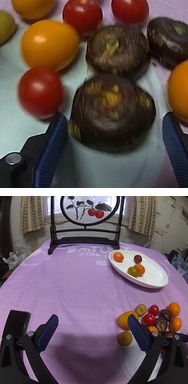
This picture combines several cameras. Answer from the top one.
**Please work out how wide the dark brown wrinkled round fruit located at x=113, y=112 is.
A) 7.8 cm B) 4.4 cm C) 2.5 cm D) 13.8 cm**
B

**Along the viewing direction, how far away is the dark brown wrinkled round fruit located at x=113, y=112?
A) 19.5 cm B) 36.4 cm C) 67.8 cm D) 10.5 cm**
D

